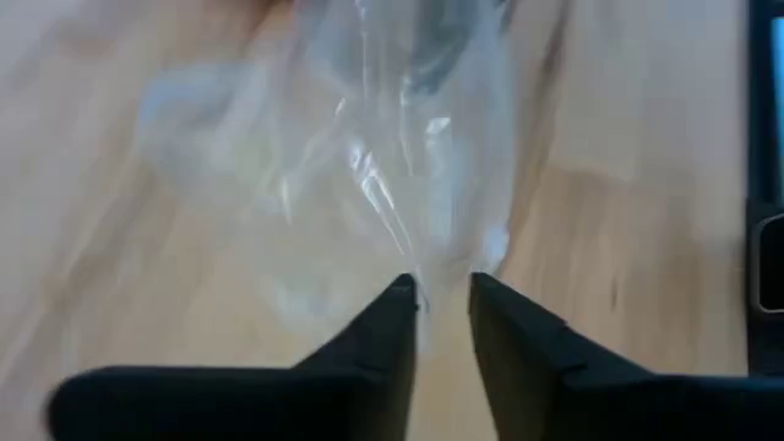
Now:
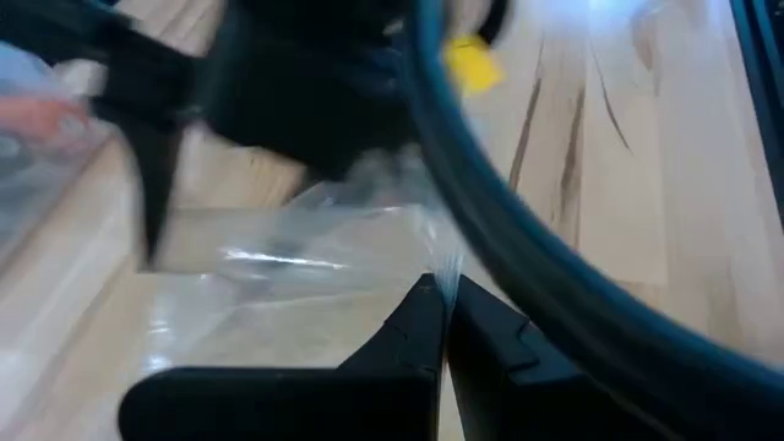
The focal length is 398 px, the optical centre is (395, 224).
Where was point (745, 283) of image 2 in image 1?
[701, 194]
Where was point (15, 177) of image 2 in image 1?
out of view
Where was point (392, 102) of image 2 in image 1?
moved
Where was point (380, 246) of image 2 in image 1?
[336, 119]
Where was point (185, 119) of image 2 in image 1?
moved
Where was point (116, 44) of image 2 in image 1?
moved
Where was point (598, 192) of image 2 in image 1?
[579, 89]
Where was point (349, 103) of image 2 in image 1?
moved
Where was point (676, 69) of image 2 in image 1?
out of view
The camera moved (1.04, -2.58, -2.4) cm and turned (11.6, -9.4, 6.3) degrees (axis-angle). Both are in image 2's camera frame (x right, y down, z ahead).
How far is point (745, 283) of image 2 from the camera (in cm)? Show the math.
In image 1: (701, 194)
Lens distortion: small
Corrected for the turn = (701, 194) rotated by (-11.6, 9.4, -6.3) degrees = (818, 234)
Parallax in x = 818 - 745 = 73 px
Pixels from centre = 818 - 395 = 423 px
Depth = (focal length × move right - pixels from centre × move ahead) / parallax = (398 × 1.04 - 423 × (-2.4)) / 73 = (413.92 - (-1015.2)) / 73 = 1429.12 / 73 = 19.6 cm
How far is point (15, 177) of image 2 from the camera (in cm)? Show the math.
In image 1: out of view, so can't triangulate
Depth by eye ≈ 34.6 cm
